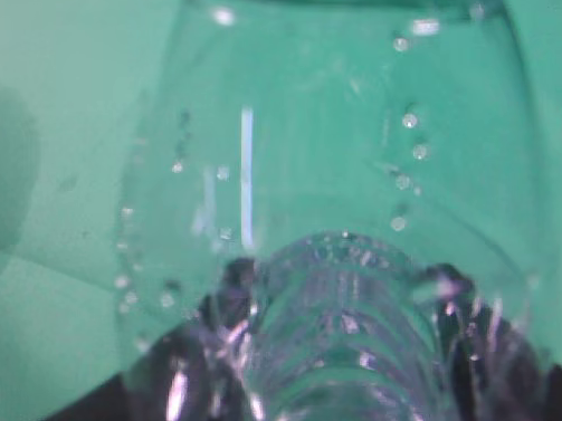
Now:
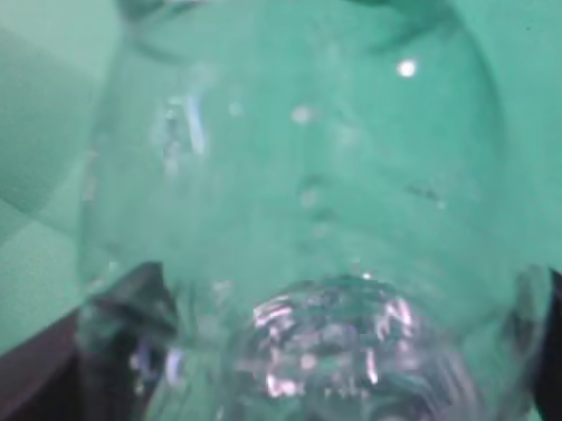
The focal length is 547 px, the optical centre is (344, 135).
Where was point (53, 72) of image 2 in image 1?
out of view
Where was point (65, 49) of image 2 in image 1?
out of view
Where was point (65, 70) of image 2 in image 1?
out of view
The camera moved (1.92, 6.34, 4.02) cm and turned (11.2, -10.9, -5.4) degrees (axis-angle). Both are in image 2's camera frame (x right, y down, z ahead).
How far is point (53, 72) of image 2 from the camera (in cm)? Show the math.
Match in image 1: out of view, so can't triangulate
Depth ~ 37.3 cm
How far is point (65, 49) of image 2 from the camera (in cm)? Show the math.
Match in image 1: out of view, so can't triangulate
Depth ~ 40.1 cm
